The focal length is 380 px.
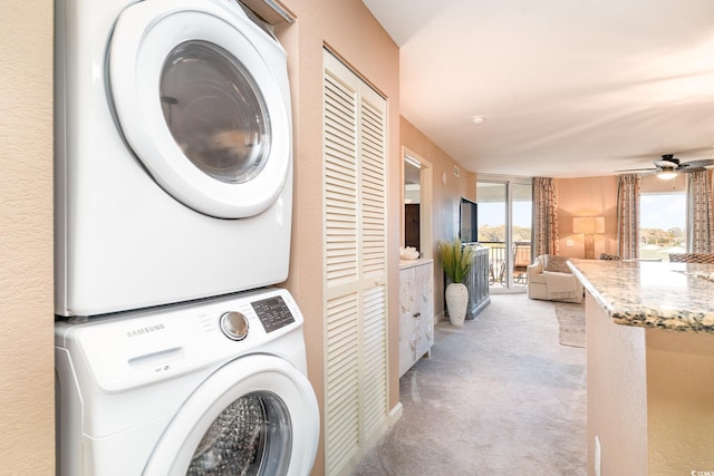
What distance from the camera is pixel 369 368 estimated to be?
201cm

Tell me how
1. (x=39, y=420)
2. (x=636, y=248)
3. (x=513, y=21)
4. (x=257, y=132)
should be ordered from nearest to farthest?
(x=39, y=420) → (x=257, y=132) → (x=513, y=21) → (x=636, y=248)

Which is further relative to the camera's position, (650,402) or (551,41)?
(551,41)

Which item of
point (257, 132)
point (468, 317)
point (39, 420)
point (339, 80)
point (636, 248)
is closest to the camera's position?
point (39, 420)

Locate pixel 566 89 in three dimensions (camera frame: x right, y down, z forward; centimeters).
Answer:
(171, -121, 310)

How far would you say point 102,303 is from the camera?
2.38 feet

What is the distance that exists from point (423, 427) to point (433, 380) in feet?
2.44

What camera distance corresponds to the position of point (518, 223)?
7.82 metres

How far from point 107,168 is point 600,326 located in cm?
152

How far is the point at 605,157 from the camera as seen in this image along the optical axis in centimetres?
575

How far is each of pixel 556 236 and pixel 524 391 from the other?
5.77m

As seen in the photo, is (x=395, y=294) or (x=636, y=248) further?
(x=636, y=248)

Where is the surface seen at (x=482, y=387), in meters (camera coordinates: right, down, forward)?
(0.93, 1.11, 2.83)

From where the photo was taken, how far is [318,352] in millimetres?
1525

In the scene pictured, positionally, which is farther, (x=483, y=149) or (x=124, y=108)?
(x=483, y=149)

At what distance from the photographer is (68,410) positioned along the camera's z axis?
2.24ft

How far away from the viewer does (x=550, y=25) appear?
85.4 inches

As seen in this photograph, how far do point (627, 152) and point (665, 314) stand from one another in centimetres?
599

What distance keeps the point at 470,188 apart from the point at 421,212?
108 inches

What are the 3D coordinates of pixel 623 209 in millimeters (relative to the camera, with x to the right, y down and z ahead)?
(5125, -559, 7328)

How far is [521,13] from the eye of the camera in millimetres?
2062

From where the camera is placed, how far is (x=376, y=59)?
2119 millimetres

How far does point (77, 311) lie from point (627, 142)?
5.82 m
